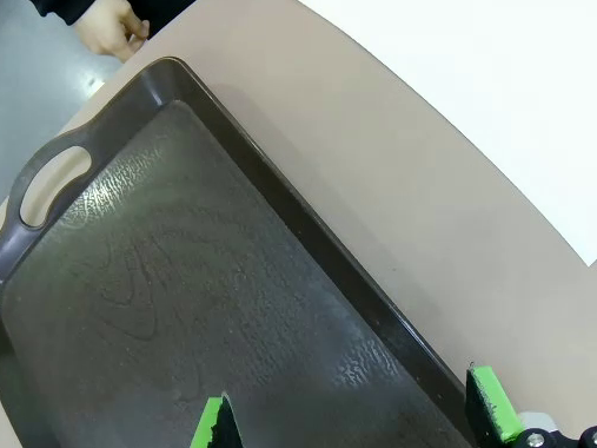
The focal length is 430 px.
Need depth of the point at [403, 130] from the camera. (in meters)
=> That's 0.257 meters.
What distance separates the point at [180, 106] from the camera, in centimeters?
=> Roughly 29.6 centimeters from the viewpoint.
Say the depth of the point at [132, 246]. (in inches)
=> Roughly 11.0 inches from the viewpoint.
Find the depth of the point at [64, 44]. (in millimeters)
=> Depth: 1620 millimeters.
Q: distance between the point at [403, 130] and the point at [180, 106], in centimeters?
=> Just about 15.8 centimeters.
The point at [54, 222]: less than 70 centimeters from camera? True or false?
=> True
